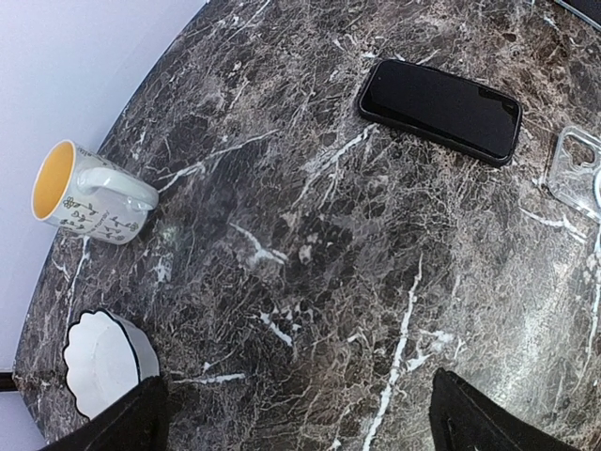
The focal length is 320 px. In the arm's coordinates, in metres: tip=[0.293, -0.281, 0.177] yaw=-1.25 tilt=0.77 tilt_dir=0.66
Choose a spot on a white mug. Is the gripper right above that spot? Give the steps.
White mug: at (84, 194)
Where the gripper would land: (362, 352)
Error right in the picture ~ -0.228 m
Error up in the picture ~ 0.132 m
Picture right, in the arm's axes = (cos(yaw), sin(yaw)) = (cos(-1.25), sin(-1.25)) = (0.315, -0.949)
Picture up, in the arm's axes = (-sin(yaw), cos(yaw)) = (0.949, 0.315)
Move = error right * picture right + error up * picture up = -0.228 * (0.315, -0.949) + 0.132 * (0.949, 0.315) = (0.053, 0.258) m
Target = tip + move = (0.293, -0.281) + (0.053, 0.258) = (0.346, -0.023) m
Length of the move = sqrt(0.053**2 + 0.258**2) = 0.263 m
Lined up (within 0.02 m)? 0.263 >= 0.02, so no
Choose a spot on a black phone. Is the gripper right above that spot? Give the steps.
Black phone: at (441, 107)
Where the gripper would land: (362, 352)
Error right in the picture ~ 0.092 m
Error up in the picture ~ 0.202 m
Picture right, in the arm's axes = (cos(yaw), sin(yaw)) = (cos(-1.25), sin(-1.25)) = (0.315, -0.949)
Picture up, in the arm's axes = (-sin(yaw), cos(yaw)) = (0.949, 0.315)
Move = error right * picture right + error up * picture up = 0.092 * (0.315, -0.949) + 0.202 * (0.949, 0.315) = (0.221, -0.024) m
Target = tip + move = (0.293, -0.281) + (0.221, -0.024) = (0.514, -0.305) m
Length of the move = sqrt(0.221**2 + (-0.024)**2) = 0.222 m
Lined up (within 0.02 m)? 0.222 >= 0.02, so no
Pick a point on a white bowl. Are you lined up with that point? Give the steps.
White bowl: at (109, 356)
Where the gripper would land: (362, 352)
Error right in the picture ~ -0.281 m
Error up in the picture ~ -0.025 m
Picture right, in the arm's axes = (cos(yaw), sin(yaw)) = (cos(-1.25), sin(-1.25)) = (0.315, -0.949)
Picture up, in the arm's axes = (-sin(yaw), cos(yaw)) = (0.949, 0.315)
Move = error right * picture right + error up * picture up = -0.281 * (0.315, -0.949) + (-0.025) * (0.949, 0.315) = (-0.112, 0.259) m
Target = tip + move = (0.293, -0.281) + (-0.112, 0.259) = (0.181, -0.022) m
Length of the move = sqrt((-0.112)**2 + 0.259**2) = 0.282 m
Lined up (within 0.02 m)? 0.282 >= 0.02, so no
